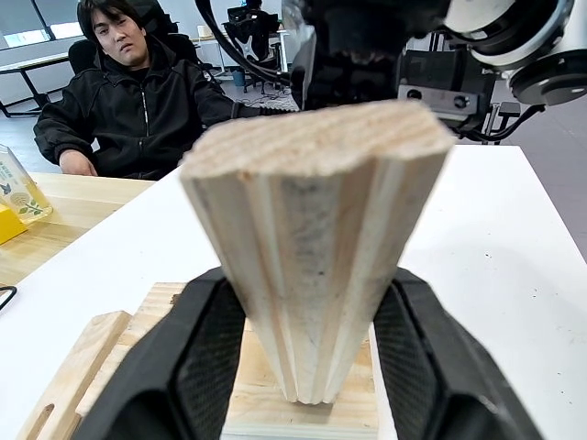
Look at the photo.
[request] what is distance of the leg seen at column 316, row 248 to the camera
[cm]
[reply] ~6.0 cm
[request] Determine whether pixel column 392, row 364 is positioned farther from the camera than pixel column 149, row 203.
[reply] no
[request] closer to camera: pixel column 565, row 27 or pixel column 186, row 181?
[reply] pixel column 186, row 181
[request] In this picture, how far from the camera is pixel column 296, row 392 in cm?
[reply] ~12.9 cm
